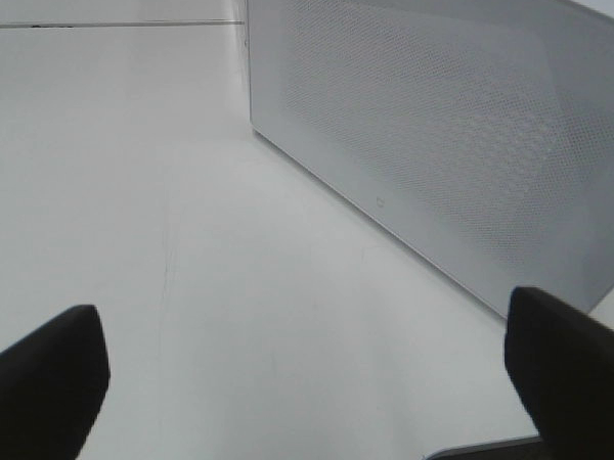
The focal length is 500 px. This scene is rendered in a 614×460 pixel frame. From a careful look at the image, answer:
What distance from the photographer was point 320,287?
0.425 meters

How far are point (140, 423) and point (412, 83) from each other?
0.297 metres

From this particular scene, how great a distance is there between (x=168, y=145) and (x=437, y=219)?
0.945 feet

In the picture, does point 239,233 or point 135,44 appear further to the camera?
point 135,44

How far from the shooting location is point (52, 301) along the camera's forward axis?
0.404m

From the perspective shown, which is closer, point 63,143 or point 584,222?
point 584,222

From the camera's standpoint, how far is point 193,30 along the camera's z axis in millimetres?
669

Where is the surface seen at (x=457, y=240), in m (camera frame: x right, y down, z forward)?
(0.119, 0.008, 0.400)

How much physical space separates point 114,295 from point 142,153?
0.168m

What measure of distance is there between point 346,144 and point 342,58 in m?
0.078

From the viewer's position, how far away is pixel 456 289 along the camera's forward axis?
43.2cm

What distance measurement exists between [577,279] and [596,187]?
0.073 m

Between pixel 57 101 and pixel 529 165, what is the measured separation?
19.36 inches

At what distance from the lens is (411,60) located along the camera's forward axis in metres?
0.338

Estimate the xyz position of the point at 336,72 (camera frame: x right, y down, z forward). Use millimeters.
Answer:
(23, -126, 397)

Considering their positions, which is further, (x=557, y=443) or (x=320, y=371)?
(x=320, y=371)

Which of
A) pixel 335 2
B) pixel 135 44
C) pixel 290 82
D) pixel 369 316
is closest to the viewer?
pixel 335 2

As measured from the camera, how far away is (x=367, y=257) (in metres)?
0.448

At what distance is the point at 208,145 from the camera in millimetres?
528

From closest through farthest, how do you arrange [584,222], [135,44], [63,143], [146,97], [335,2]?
1. [584,222]
2. [335,2]
3. [63,143]
4. [146,97]
5. [135,44]

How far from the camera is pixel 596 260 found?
31.5 centimetres

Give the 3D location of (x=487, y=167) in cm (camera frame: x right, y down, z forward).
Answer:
(12.1, -4.2, 33.9)

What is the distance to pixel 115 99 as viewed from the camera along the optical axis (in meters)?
0.567
